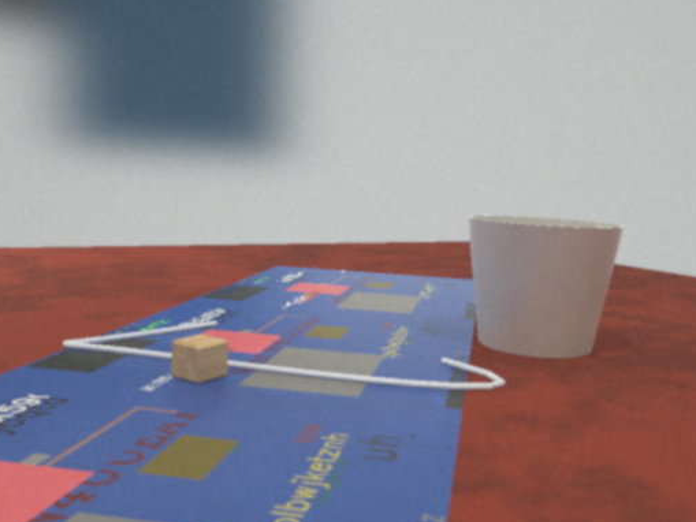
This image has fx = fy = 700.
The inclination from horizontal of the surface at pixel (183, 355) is 90 deg.
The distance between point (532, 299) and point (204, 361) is 199 mm.
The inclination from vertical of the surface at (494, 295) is 9 deg.
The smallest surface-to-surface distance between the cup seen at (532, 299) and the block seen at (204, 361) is 171 mm.
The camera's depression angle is 7 deg.
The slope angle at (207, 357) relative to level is 90 deg.
